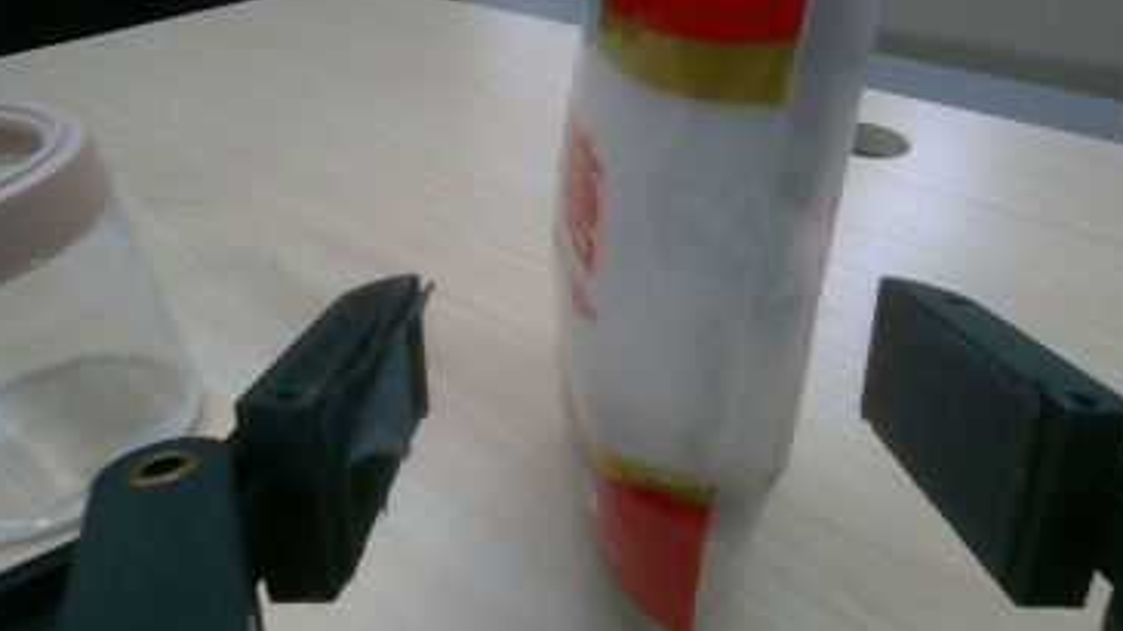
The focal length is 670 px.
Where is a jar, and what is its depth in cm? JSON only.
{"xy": [66, 383], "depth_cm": 16.4}
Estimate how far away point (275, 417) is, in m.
0.065
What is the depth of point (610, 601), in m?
0.164
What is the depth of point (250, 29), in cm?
55.2
